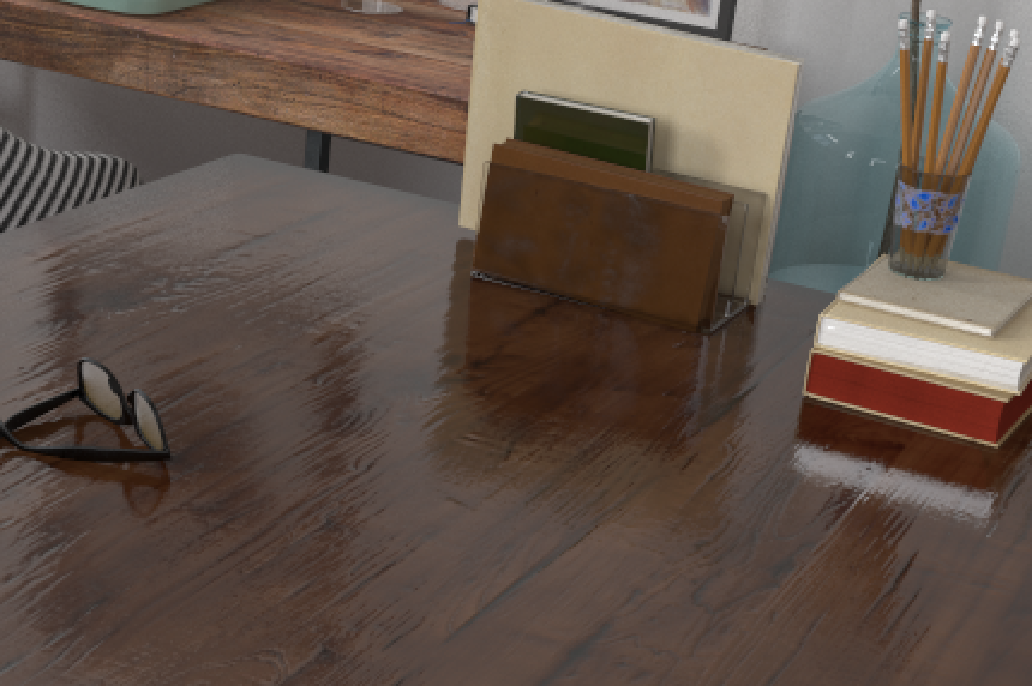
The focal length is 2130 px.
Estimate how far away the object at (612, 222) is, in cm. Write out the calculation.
Edge pixels: (476, 232), (745, 295)
True size ≈ 24.6 cm
Size in the image = √((745 - 476)² + (295 - 232)²) = 276 px
Distance = focal length × true size / size in the image = 2130 × 24.6 / 276 = 189.8 cm
